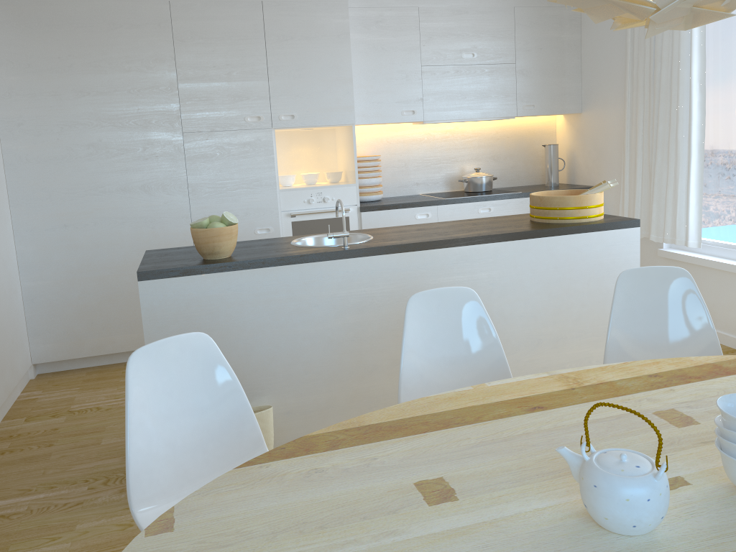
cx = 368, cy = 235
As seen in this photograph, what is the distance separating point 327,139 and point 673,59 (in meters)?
2.54

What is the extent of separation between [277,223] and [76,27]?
179 centimetres

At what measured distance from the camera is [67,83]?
13.3 ft

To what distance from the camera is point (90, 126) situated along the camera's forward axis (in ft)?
13.5

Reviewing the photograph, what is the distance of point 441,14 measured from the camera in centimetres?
486

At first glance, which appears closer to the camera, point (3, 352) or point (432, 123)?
point (3, 352)

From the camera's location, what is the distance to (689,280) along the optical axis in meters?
2.32

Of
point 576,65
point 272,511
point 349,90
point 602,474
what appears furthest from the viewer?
point 576,65

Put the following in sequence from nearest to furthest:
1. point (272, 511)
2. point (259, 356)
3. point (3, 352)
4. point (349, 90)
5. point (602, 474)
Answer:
point (602, 474) → point (272, 511) → point (259, 356) → point (3, 352) → point (349, 90)

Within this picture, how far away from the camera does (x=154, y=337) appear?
8.62 feet

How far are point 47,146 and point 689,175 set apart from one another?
4.12 m

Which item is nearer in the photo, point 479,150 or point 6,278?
point 6,278

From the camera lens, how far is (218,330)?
2.69 metres

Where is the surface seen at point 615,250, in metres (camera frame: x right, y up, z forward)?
(1.24, -0.07, 3.18)

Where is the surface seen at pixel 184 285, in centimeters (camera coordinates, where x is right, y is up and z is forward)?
(-76, -21, 263)

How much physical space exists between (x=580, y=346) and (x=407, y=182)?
8.20 feet

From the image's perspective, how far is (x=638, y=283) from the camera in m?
2.34

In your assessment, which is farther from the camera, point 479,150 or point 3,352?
point 479,150

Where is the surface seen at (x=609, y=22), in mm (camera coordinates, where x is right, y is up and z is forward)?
(1840, 1622, 4840)

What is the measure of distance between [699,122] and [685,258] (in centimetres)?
90

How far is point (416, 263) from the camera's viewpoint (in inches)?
114

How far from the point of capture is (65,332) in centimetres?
422

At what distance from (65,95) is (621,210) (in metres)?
3.97
